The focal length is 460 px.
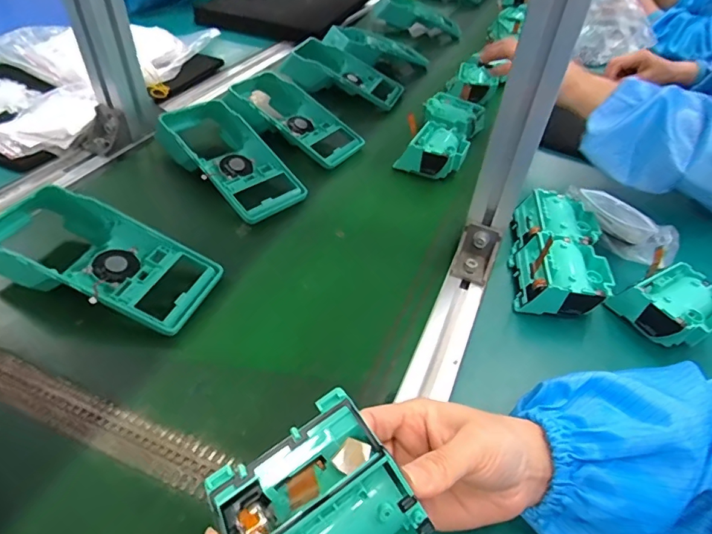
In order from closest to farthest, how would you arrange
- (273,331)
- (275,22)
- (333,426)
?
(333,426)
(273,331)
(275,22)

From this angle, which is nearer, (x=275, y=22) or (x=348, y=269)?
(x=348, y=269)

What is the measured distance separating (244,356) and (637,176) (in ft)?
1.539

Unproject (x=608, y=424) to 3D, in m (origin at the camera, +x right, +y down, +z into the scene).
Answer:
(0.147, 0.092, 0.259)

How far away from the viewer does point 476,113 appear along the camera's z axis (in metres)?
0.634

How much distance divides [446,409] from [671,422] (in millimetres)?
129

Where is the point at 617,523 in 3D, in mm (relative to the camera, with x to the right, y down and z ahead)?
(144, 141, 243)

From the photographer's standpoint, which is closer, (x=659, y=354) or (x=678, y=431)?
(x=678, y=431)

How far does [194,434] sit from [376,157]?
41.4 centimetres

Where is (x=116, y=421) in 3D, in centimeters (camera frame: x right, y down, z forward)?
(-16.2, 10.5, 32.6)

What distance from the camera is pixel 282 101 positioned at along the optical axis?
25.49 inches

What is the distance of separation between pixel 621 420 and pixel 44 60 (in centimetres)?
77.7

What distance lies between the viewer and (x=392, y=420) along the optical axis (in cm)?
24.5

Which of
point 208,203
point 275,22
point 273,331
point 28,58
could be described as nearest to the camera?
point 273,331

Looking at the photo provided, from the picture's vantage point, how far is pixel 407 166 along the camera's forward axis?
1.870 feet

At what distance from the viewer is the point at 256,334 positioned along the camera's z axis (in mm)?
384

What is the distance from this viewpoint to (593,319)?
1.332 feet

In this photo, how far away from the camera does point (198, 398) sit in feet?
1.123

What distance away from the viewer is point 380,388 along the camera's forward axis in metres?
0.353

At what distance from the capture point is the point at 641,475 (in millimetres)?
246

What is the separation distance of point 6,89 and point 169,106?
0.637ft

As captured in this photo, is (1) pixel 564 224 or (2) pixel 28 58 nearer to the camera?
(1) pixel 564 224

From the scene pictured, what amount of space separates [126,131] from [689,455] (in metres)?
0.617
